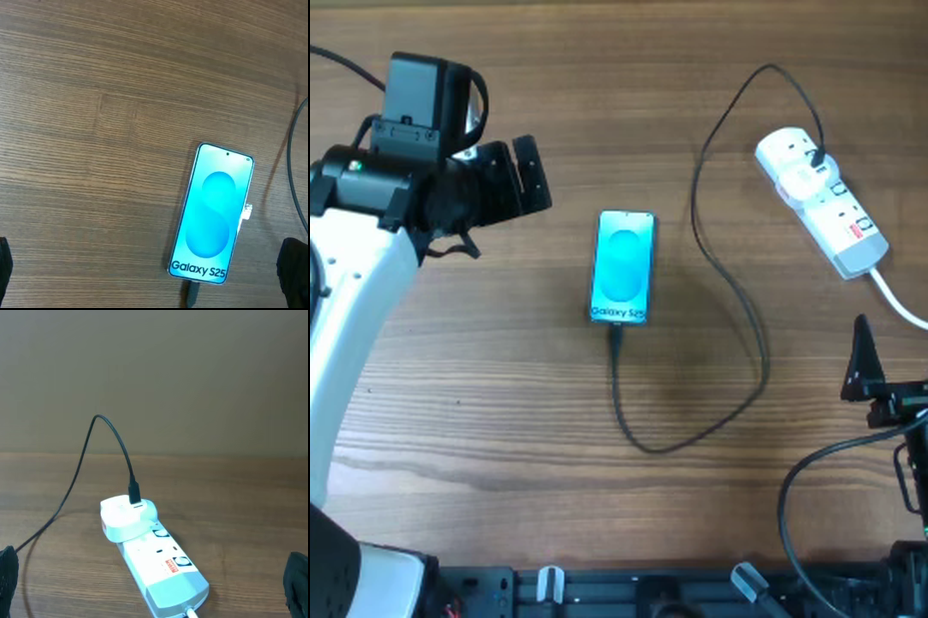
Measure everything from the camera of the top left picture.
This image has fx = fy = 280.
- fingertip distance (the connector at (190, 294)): 24.1 centimeters.
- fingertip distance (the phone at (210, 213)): 21.8 centimeters.
